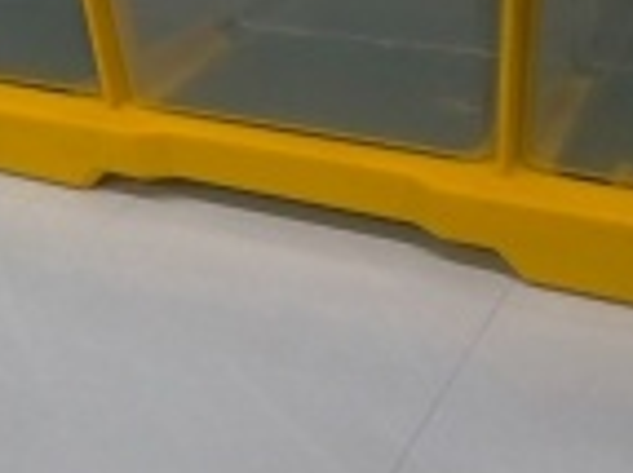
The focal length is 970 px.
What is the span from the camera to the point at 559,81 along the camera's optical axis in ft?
0.75

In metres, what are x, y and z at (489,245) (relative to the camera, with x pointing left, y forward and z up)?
(-0.044, 0.245, -0.003)

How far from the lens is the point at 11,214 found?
0.988 ft

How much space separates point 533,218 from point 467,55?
42 mm

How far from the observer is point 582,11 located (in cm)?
21.7

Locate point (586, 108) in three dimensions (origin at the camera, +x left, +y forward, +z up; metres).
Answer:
(-0.064, 0.229, 0.030)

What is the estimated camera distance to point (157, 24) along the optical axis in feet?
0.91

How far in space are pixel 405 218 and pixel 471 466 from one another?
78 mm

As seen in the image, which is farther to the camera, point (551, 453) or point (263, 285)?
point (263, 285)

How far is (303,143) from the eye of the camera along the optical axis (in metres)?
0.27

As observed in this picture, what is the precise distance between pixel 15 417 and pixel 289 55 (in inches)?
4.55

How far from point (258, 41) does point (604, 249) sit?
0.11m

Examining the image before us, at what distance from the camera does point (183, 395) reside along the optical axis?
0.23 meters

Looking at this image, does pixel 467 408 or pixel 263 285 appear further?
pixel 263 285

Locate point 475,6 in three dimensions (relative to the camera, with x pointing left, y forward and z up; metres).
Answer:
(-0.037, 0.228, 0.053)

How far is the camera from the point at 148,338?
0.802 ft

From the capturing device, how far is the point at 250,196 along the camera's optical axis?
0.30 m

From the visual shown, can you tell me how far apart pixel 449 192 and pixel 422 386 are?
52 mm

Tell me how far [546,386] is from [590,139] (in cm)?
6.1

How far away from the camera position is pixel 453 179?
0.24 m
